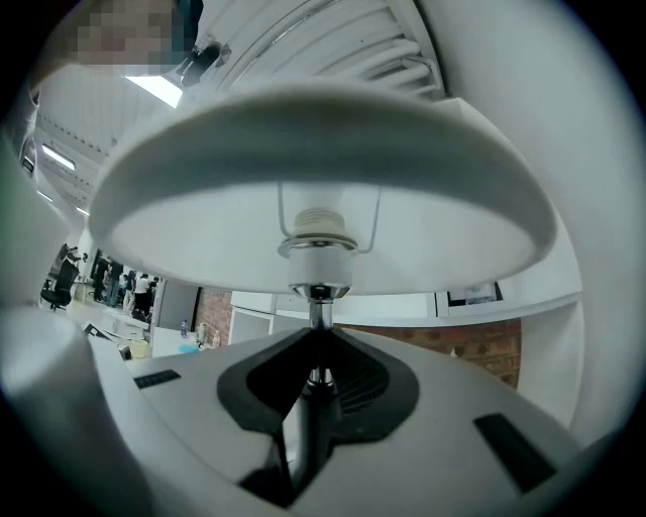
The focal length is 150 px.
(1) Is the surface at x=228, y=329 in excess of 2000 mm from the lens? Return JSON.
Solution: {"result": false}
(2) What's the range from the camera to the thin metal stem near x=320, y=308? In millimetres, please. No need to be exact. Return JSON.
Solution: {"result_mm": 105}
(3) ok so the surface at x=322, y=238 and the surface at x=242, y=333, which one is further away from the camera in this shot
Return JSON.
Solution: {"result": "surface at x=242, y=333"}
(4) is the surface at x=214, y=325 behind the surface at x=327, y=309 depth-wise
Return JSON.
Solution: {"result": true}
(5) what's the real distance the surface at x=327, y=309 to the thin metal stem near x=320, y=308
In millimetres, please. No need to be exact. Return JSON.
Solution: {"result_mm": 5}
